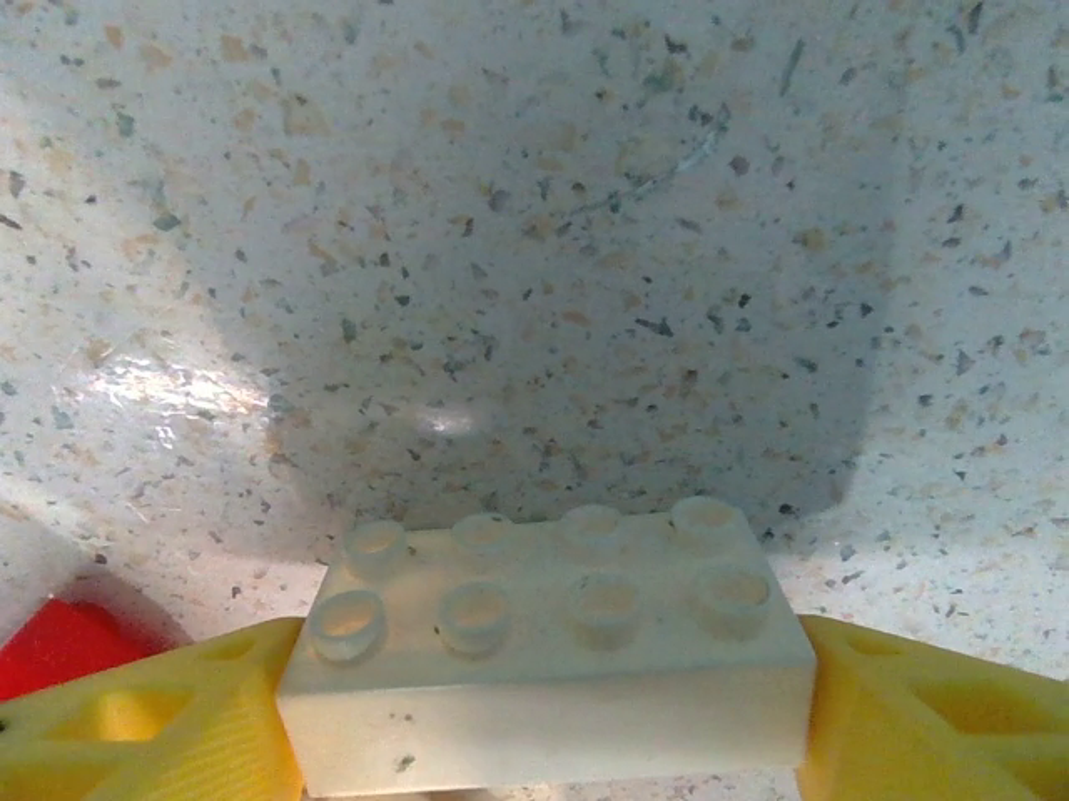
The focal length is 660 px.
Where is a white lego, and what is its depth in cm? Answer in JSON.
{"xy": [598, 643], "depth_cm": 7.7}
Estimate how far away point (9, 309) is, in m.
0.088
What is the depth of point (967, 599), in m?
0.111
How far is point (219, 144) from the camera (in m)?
0.079
